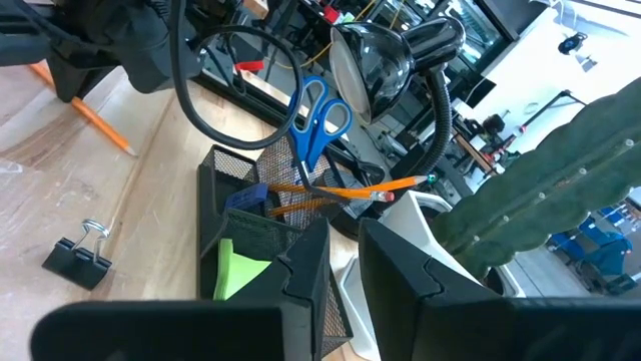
- How far back from the lens is the cactus at (561, 170)? A rough figure will do.
- Relative to the camera, the cactus at (561, 170) sits at a depth of 250 mm.
- How far back from the lens is the organizer at (262, 223)? A rough figure will do.
- Relative to the camera, the organizer at (262, 223) sits at a depth of 283 mm.
- How far back from the lens is the spot at (216, 256)? A rough figure will do.
- Relative to the camera, the spot at (216, 256) sits at a depth of 270 mm.
- How far back from the lens is the spot at (528, 62)? A rough figure will do.
- Relative to the camera, the spot at (528, 62) sits at a depth of 4393 mm.
- How far back from the lens is the spot at (244, 167)? A rough figure will do.
- Relative to the camera, the spot at (244, 167) sits at a depth of 367 mm.
- How far back from the lens is the spot at (361, 23)? A rough figure will do.
- Relative to the camera, the spot at (361, 23) sits at a depth of 381 mm.
- What's the depth to the spot at (569, 32)? A rough figure will do.
- Along the camera's viewing axis, the spot at (569, 32) is 4197 mm out.
